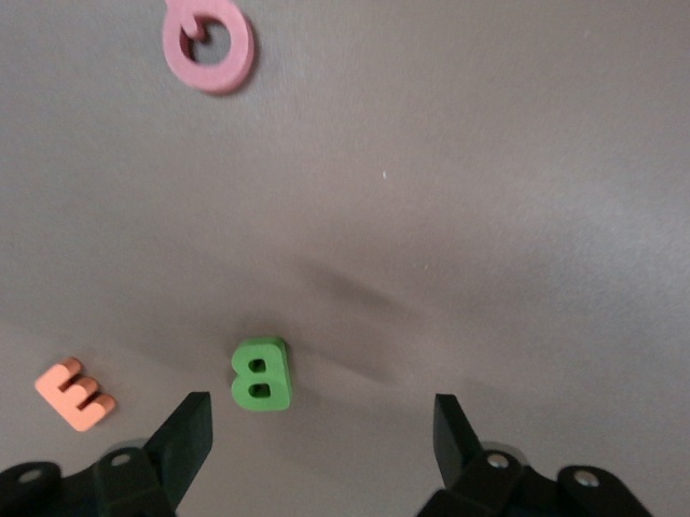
**Question:** Estimate how far from the lens the point at (x=634, y=19) is.
**Answer:** 5.7 in

**Question:** How far does the point at (x=634, y=19) sit from the point at (x=118, y=397)?
**Answer:** 10.3 in

**Question:** Please tell me whether the point at (x=118, y=397) or the point at (x=329, y=237) is farther from the camera.
**Answer:** The point at (x=118, y=397)

**Question:** Which is closer to where the photo was taken from, the point at (x=320, y=25) or the point at (x=375, y=443)?
**Answer:** The point at (x=320, y=25)

**Question:** Find the distance between the point at (x=609, y=364) and the camera.
**Answer:** 6.9 in

**Question:** Check whether the distance from the camera to the point at (x=419, y=422) is below 3 in. (Y/N)
**Answer:** N

**Question:** Estimate, in the real 3D scene, the distance from the point at (x=320, y=25) to the point at (x=419, y=422).
**Answer:** 6.6 in

**Question:** What is the true 3D distance from the point at (x=609, y=364) to the point at (x=329, y=237)?
**Answer:** 5.1 in

